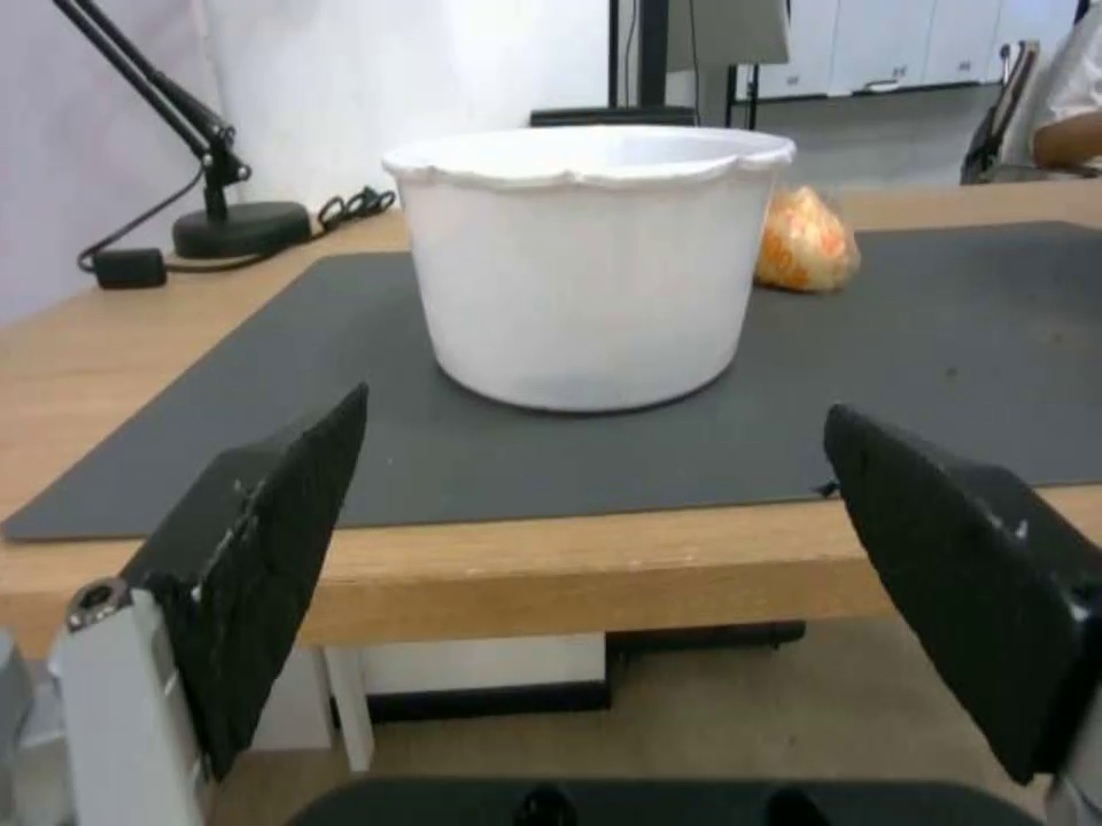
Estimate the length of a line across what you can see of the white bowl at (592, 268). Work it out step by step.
Real span ≈ 18.0 cm
Opposite edges: (416, 268), (752, 268)
Span in the image = 752 - 416 = 336 px
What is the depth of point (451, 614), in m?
0.217
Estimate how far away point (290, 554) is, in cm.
9.5
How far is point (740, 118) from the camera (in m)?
2.599
